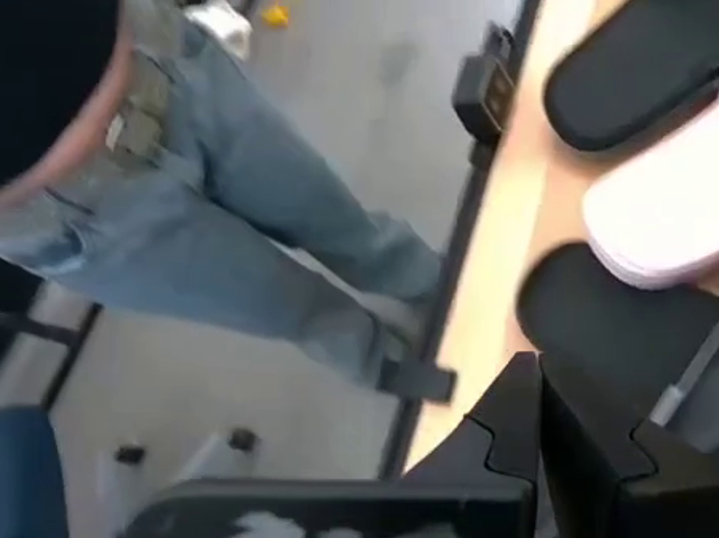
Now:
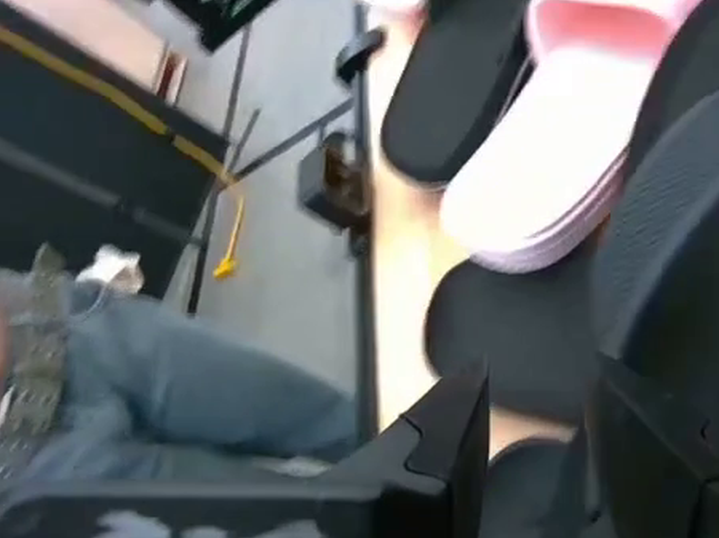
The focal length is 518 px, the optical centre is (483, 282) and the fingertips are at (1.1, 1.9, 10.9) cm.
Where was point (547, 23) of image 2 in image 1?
out of view
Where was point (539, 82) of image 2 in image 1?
[713, 121]
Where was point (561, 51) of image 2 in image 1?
out of view
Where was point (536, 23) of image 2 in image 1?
out of view
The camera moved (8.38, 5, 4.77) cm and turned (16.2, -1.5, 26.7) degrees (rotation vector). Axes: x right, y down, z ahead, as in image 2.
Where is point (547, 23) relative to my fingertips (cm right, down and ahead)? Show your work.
Same point in image 1: out of view, so can't triangulate
Depth: about 28.8 cm
Right of the camera = (x - centre x) * depth / focal length = (547 - 483) * 28.8 / 518 = 3.6 cm
Down from the camera = (y - centre y) * depth / focal length = (23 - 282) * 28.8 / 518 = -14.4 cm
From the fingertips = (right, down, depth) - fingertips = (3.6, -14.4, 28.8) - (1.1, 1.9, 10.9) = (2.5, -16.3, 17.9) cm
Would the fingertips close on that exact spot? no
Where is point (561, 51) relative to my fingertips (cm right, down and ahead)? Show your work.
Same point in image 1: out of view, so can't triangulate
Depth: about 29.2 cm
Right of the camera = (x - centre x) * depth / focal length = (561 - 483) * 29.2 / 518 = 4.4 cm
Down from the camera = (y - centre y) * depth / focal length = (51 - 282) * 29.2 / 518 = -13.0 cm
From the fingertips = (right, down, depth) - fingertips = (4.4, -13.0, 29.2) - (1.1, 1.9, 10.9) = (3.3, -14.9, 18.3) cm
Would the fingertips close on that exact spot? no
